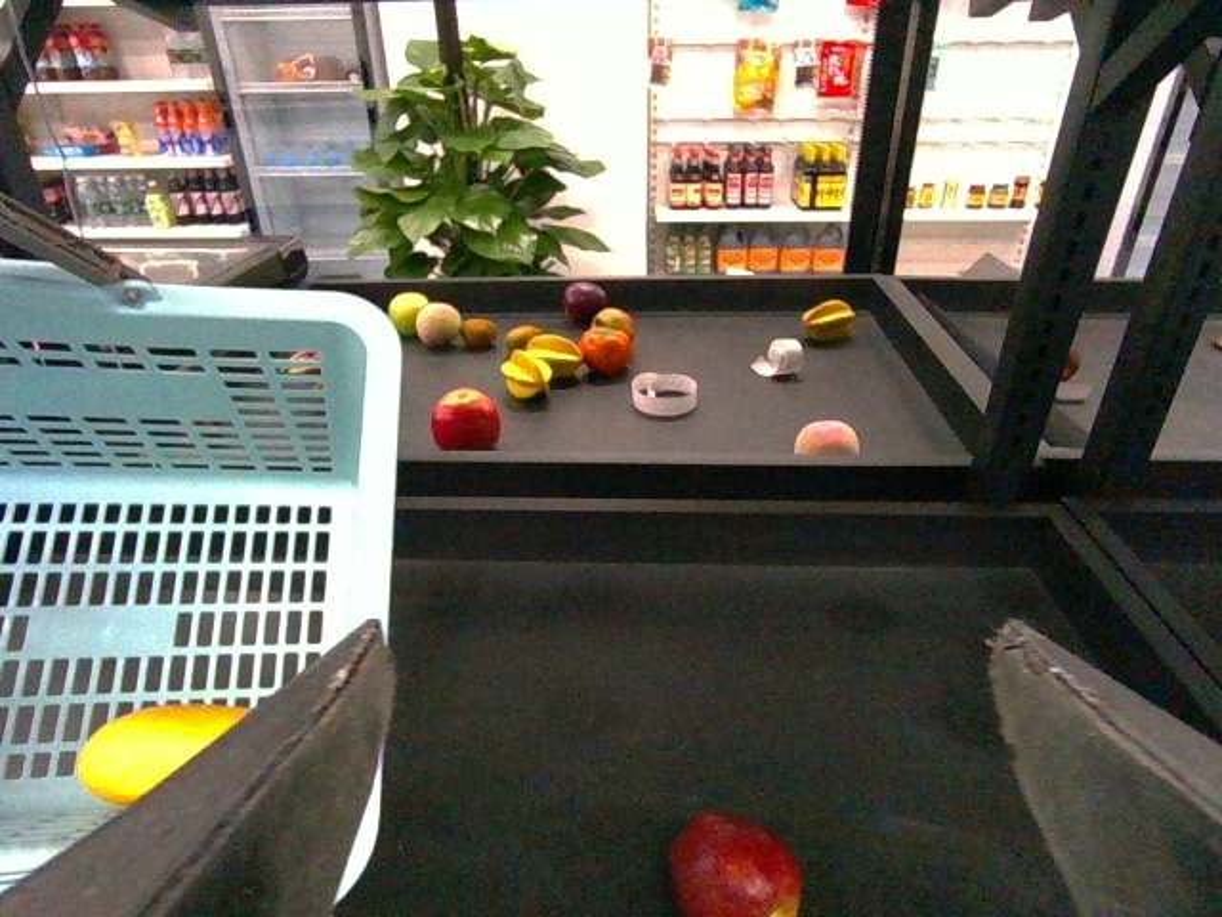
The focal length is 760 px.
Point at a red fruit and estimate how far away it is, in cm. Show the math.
Position in the image: (736, 870)
Endpoints: (669, 864), (797, 864)
Size in pixels = 797 - 669 = 128 px
Real size ≈ 8.3 cm
Depth = focal length · real size / size in pixels = 760 · 8.3 / 128 = 49.3 cm
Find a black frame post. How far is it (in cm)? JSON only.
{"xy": [1070, 251], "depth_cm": 69.4}
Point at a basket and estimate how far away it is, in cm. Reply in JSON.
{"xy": [193, 480], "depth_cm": 51.9}
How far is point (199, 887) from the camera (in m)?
0.061
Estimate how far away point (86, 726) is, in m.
0.470
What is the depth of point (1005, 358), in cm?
77.1
